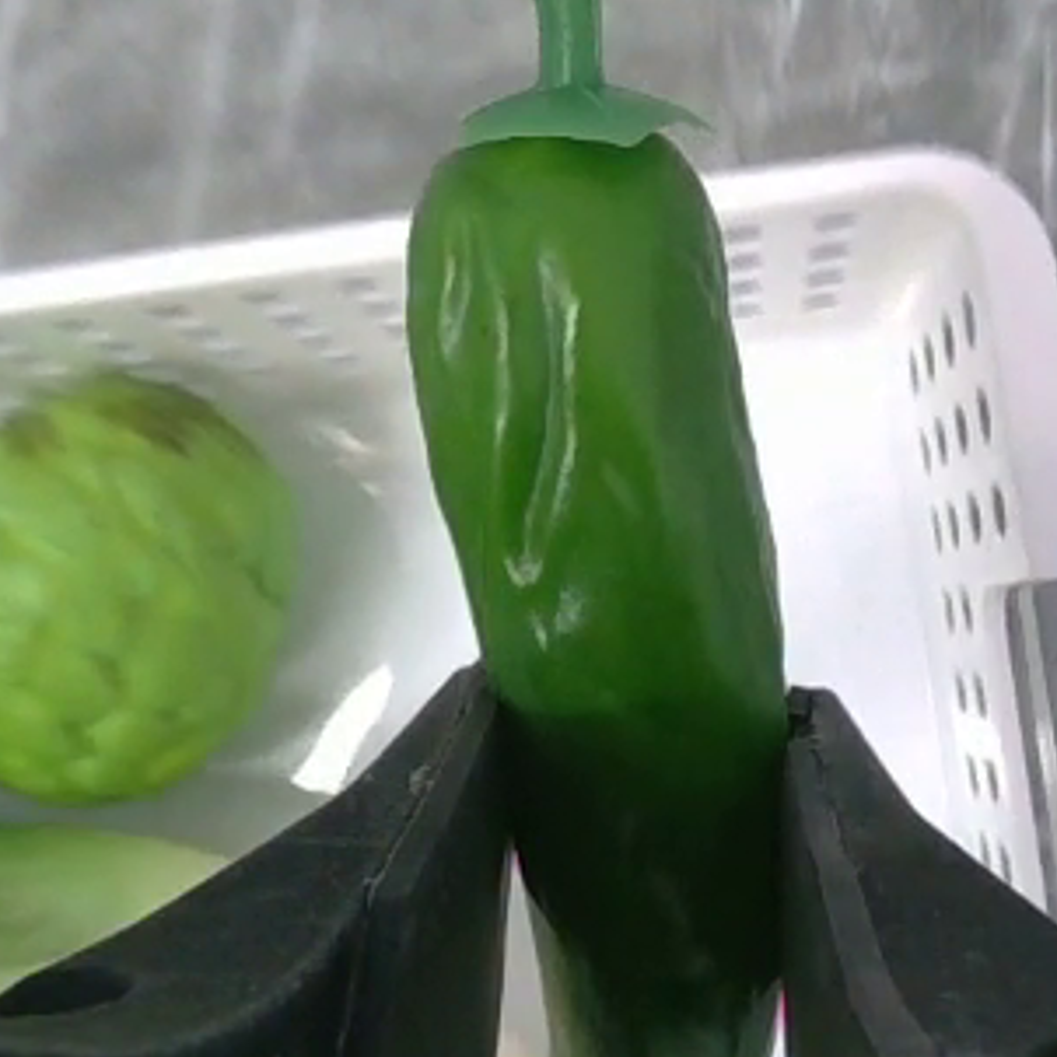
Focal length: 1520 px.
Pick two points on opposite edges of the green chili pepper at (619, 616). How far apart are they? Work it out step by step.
Physical span: about 2.5 cm
Opposite edges: (477, 626), (773, 607)
Span in pixels = sqrt((773 - 477)^2 + (626 - 607)^2) = 297 px
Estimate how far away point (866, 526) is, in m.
0.30
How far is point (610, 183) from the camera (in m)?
0.12
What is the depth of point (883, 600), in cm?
29.8
